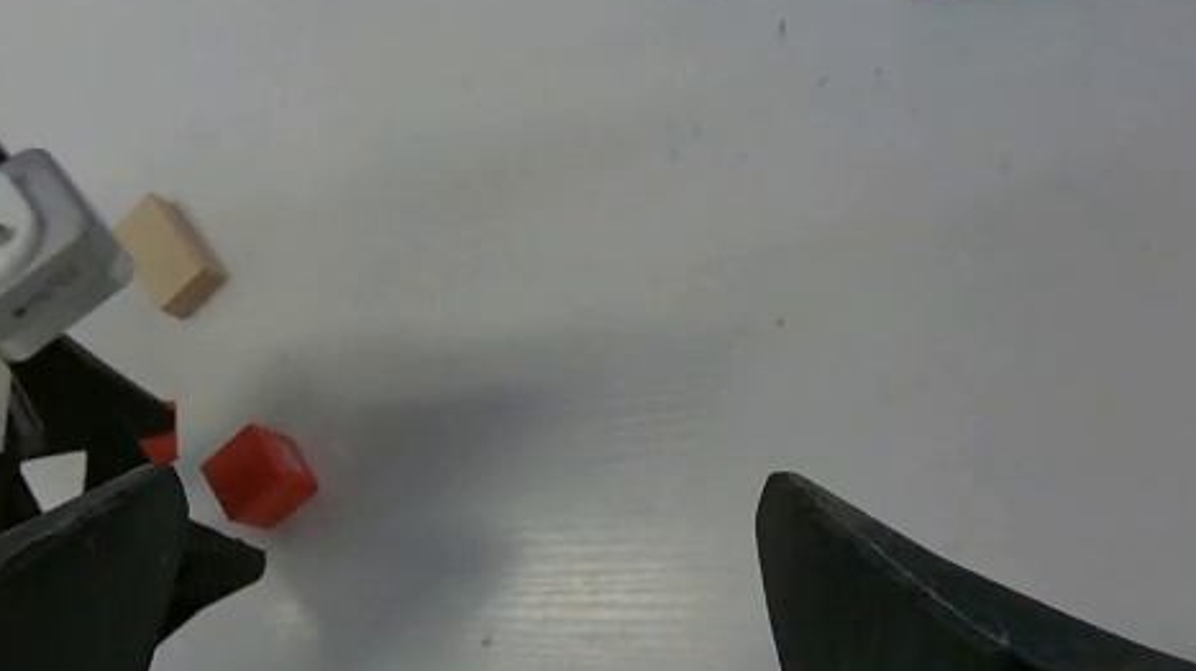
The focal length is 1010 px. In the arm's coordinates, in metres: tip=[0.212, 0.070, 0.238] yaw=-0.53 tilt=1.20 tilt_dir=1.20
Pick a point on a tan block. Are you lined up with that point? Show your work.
Tan block: at (177, 265)
Going straight down, the gripper lands at: (737, 600)
Error right in the picture ≈ -0.240 m
Error up in the picture ≈ 0.154 m
Picture right, in the arm's axes = (cos(yaw), sin(yaw)) = (cos(-0.53), sin(-0.53)) = (0.863, -0.506)
Picture up, in the arm's axes = (-sin(yaw), cos(yaw)) = (0.506, 0.863)
Move = error right · picture right + error up · picture up = -0.240 · (0.863, -0.506) + 0.154 · (0.506, 0.863) = (-0.129, 0.254) m
New position = tip + move = (0.212, 0.070) + (-0.129, 0.254) = (0.083, 0.324) m
Length of the move = √((-0.129)² + 0.254²) = 0.285 m
Lined up (within 0.02 m)? 0.285 ≥ 0.02, so no
